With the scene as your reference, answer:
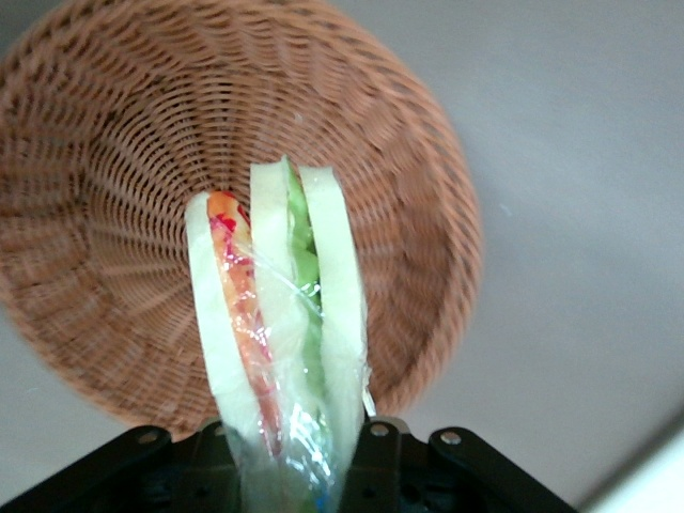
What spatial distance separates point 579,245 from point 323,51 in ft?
0.685

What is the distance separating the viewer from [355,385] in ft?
0.391

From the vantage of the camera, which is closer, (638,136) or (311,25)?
(311,25)

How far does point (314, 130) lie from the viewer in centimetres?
24.6

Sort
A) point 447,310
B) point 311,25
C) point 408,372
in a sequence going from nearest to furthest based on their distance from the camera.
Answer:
point 311,25
point 447,310
point 408,372

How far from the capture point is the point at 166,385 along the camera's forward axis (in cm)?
30.6

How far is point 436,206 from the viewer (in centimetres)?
22.6

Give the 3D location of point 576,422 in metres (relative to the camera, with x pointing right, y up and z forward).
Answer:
(0.191, -0.132, 0.340)

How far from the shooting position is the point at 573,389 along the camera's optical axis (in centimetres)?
32.7

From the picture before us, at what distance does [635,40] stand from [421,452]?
0.257 meters

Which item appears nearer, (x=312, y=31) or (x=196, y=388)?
(x=312, y=31)

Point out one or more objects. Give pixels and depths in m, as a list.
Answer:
- basket [96, 160]: 0.263 m

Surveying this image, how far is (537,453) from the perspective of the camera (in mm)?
355

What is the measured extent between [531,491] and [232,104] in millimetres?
235

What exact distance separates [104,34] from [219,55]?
0.056 m

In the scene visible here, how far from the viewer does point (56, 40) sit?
201mm

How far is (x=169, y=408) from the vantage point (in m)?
0.299

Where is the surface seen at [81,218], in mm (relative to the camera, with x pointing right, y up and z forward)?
(-178, 29, 278)
